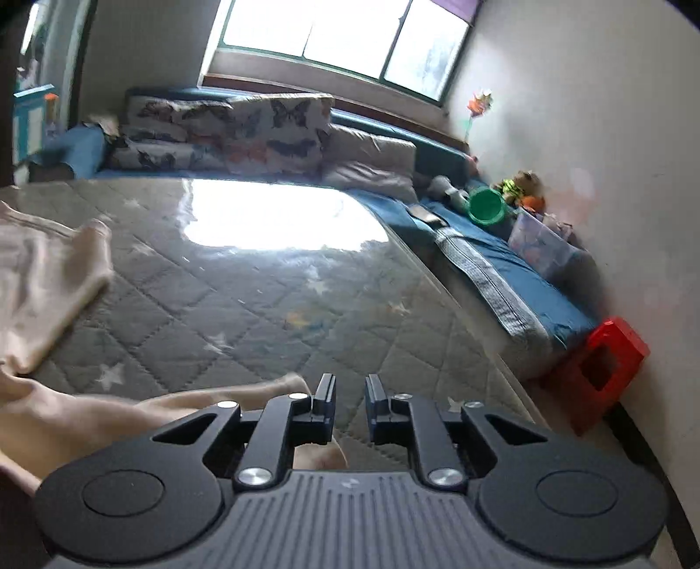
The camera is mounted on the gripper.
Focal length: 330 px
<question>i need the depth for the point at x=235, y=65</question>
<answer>Approximately 1753mm.</answer>
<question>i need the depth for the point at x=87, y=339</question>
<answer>Approximately 179mm.</answer>
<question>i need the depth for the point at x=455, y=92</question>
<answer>Approximately 2378mm.</answer>
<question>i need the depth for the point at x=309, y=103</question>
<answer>Approximately 1494mm.</answer>
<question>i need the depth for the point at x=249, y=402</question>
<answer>Approximately 155mm.</answer>
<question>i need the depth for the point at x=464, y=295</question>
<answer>Approximately 1443mm.</answer>
